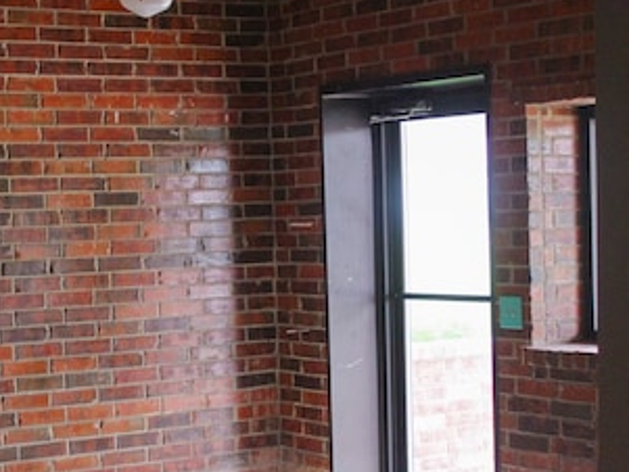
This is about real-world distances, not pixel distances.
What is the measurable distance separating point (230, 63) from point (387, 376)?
174 centimetres

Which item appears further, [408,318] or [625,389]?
[408,318]

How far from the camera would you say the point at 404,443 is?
7679 mm

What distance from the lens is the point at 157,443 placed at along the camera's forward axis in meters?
7.48

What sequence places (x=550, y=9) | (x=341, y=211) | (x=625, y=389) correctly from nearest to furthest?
(x=625, y=389) < (x=550, y=9) < (x=341, y=211)

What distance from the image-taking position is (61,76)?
720 cm

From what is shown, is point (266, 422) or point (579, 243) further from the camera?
point (266, 422)

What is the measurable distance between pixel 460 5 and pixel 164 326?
81.7 inches

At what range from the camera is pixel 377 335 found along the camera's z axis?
25.4 feet

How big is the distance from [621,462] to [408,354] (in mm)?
4199

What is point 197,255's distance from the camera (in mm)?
7636

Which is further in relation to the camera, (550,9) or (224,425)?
(224,425)

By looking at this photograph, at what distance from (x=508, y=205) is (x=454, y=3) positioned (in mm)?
951

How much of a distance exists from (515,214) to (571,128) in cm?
43

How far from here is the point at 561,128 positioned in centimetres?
663

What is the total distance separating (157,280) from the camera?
7489 mm

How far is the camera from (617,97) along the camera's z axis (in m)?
3.50

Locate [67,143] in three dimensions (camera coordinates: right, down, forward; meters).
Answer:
(-1.14, -0.43, 7.20)

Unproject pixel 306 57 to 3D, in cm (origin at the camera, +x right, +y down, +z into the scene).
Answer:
(-4, -87, 769)

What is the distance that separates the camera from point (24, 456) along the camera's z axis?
7068 millimetres

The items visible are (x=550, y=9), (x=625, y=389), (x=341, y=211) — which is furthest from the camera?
(x=341, y=211)

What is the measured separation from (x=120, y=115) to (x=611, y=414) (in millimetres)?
4288

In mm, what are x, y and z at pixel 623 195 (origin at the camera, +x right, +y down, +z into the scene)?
(677, -88, 3497)
